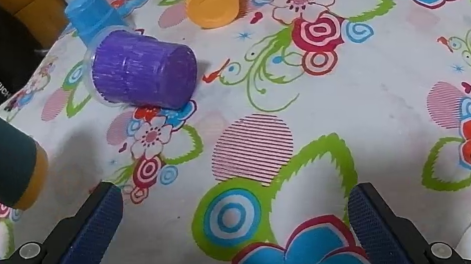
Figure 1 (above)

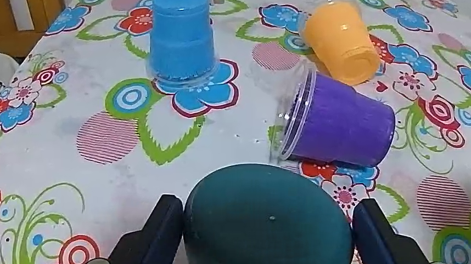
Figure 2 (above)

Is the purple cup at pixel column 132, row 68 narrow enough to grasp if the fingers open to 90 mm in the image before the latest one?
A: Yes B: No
A: Yes
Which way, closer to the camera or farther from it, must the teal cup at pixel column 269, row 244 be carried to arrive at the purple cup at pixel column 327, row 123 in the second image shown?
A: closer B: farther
B: farther
